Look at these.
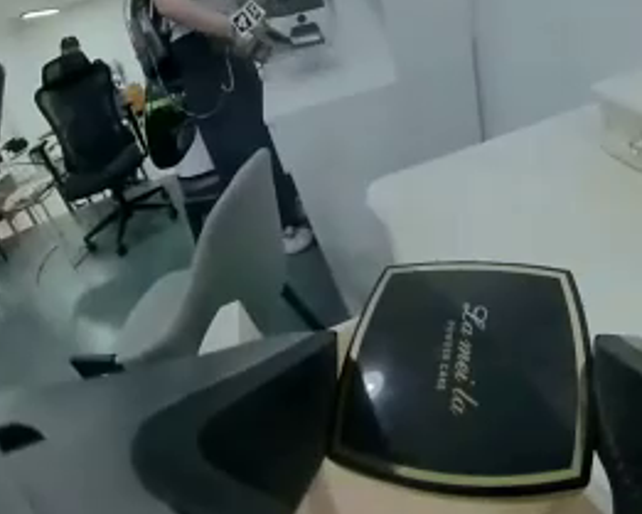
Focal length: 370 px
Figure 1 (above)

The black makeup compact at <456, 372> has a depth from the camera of 10cm.
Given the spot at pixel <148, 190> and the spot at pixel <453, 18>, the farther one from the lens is the spot at pixel <148, 190>.
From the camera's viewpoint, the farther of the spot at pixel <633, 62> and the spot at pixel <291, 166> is the spot at pixel <291, 166>.
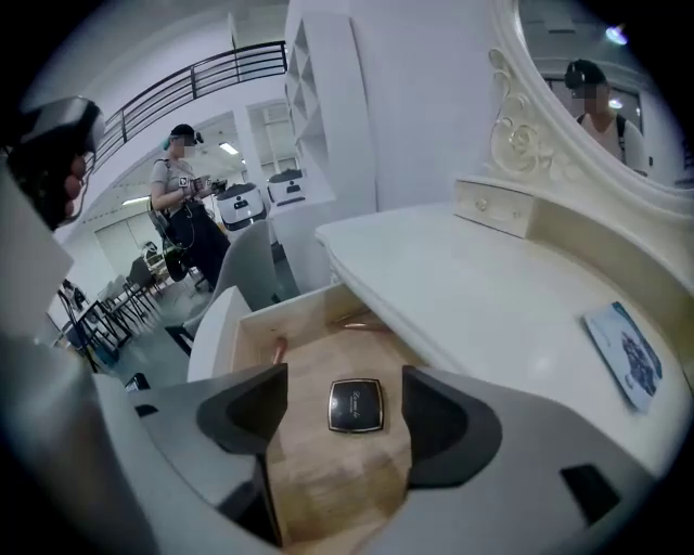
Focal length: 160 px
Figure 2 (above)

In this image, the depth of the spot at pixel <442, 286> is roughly 14cm.
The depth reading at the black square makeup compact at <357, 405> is 17cm.
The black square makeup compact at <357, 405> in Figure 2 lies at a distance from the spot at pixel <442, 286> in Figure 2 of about 17cm.
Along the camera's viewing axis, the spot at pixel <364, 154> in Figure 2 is 73cm out.
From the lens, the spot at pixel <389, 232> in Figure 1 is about 41cm away.
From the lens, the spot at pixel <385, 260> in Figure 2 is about 20cm away.
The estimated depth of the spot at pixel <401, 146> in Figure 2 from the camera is 56cm.
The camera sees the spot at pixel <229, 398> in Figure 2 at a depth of 4cm.
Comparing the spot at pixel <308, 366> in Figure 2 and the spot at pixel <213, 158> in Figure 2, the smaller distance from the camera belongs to the spot at pixel <308, 366> in Figure 2.
